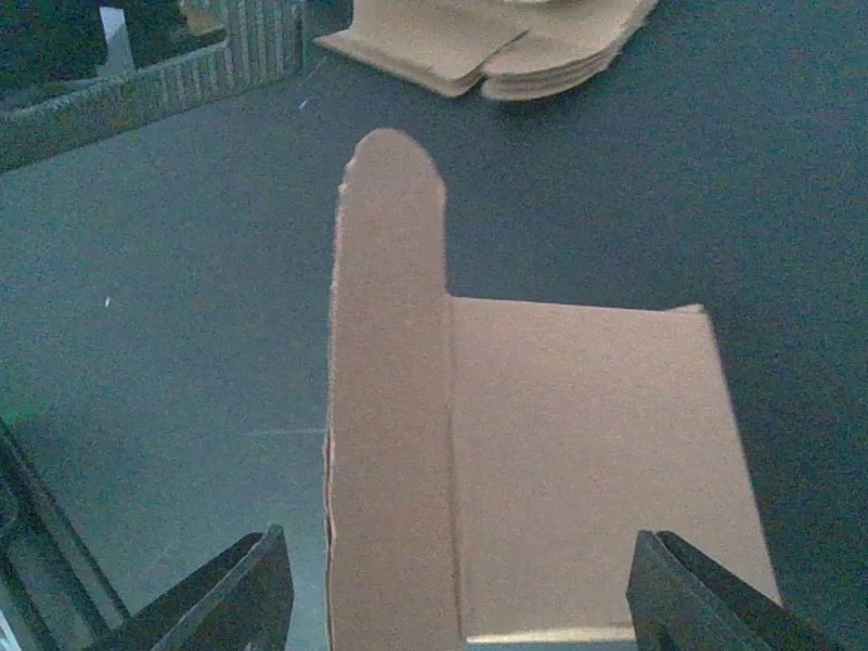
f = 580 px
**Question:** What's the left-right separation from the fingertips to the cardboard @ column 512, row 439 in cm?
**Answer:** right 1.6

**Question:** From the fingertips, how far forward (along the gripper axis) is the cardboard @ column 512, row 439 in cm?
**Answer:** 7.5

